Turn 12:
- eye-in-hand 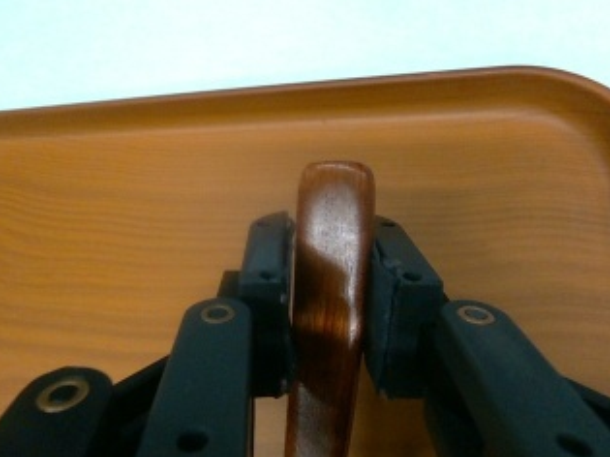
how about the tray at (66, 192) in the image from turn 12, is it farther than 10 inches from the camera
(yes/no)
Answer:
No
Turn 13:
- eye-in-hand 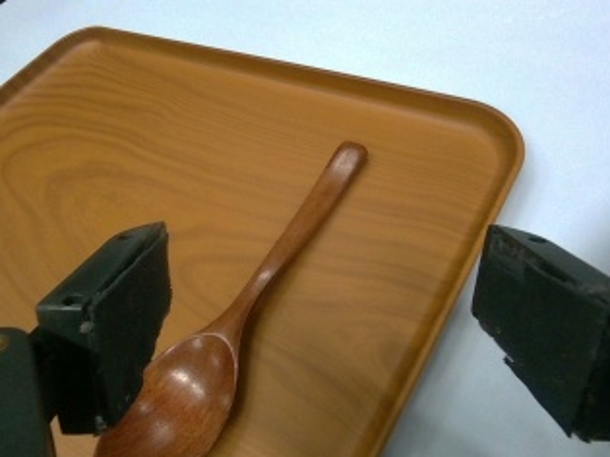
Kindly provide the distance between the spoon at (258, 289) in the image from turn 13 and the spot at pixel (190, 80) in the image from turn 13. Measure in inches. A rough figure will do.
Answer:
About 7 inches
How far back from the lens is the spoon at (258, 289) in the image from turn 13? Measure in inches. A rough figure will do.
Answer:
About 7 inches
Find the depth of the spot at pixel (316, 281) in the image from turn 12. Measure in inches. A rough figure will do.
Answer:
About 3 inches
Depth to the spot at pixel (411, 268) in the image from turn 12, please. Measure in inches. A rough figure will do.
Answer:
About 3 inches
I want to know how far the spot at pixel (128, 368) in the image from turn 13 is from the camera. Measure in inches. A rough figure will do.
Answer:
About 3 inches
